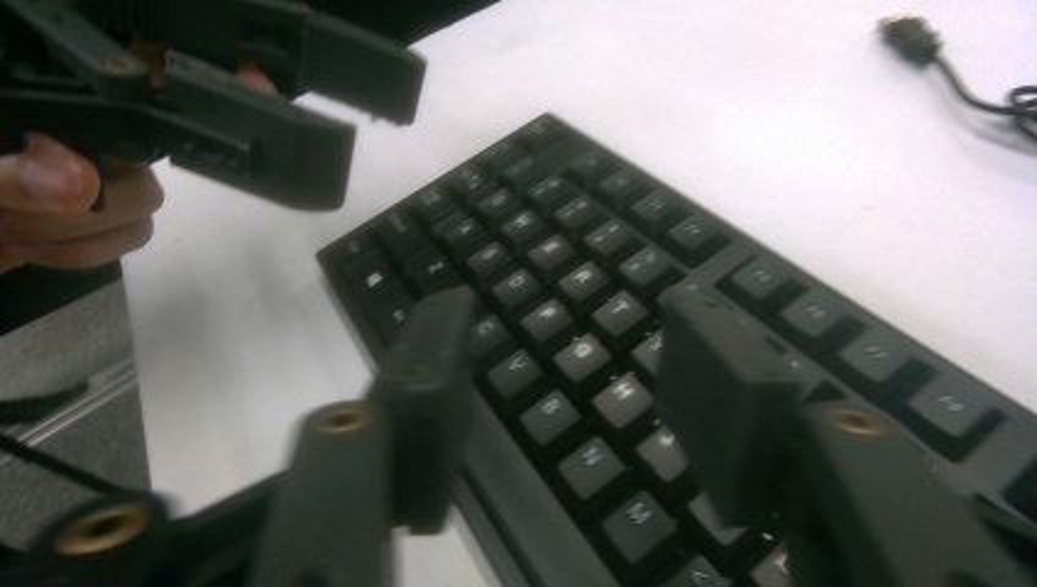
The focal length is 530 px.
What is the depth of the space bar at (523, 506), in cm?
14.0
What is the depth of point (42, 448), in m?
1.040
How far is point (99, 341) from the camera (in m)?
1.199
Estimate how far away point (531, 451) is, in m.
0.148
